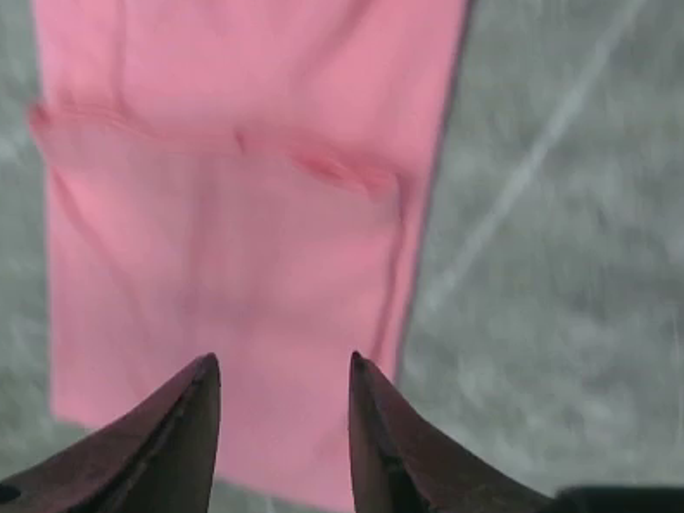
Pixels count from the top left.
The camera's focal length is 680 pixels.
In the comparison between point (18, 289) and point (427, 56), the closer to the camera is point (427, 56).
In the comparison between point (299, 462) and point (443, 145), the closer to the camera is point (443, 145).
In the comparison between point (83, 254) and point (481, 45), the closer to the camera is point (481, 45).
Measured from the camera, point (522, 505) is 6.8 cm away.
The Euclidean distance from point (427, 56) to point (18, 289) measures 28.6 cm.
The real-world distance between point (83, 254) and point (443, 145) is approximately 21.5 cm.
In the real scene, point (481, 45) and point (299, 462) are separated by 23.9 cm, point to point.
